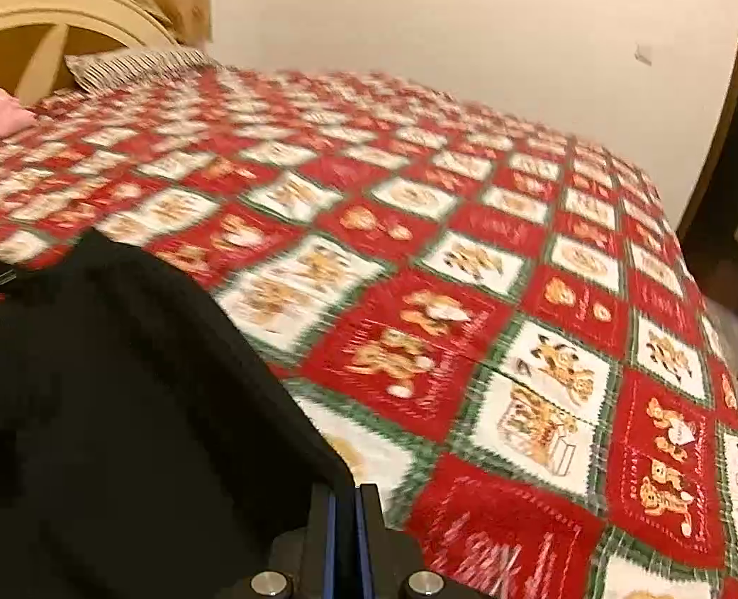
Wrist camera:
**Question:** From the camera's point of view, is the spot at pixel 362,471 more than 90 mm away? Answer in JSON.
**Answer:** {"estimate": true}

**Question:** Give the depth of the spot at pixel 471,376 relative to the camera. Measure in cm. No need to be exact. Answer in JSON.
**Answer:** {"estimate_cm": 26}

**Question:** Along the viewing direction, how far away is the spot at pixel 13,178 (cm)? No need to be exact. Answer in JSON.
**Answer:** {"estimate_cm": 52}

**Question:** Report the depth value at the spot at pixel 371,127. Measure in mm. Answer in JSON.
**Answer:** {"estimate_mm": 740}

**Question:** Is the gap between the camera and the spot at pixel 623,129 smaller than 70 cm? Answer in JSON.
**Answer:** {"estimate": false}

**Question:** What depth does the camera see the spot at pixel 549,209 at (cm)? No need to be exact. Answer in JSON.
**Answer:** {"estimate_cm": 52}

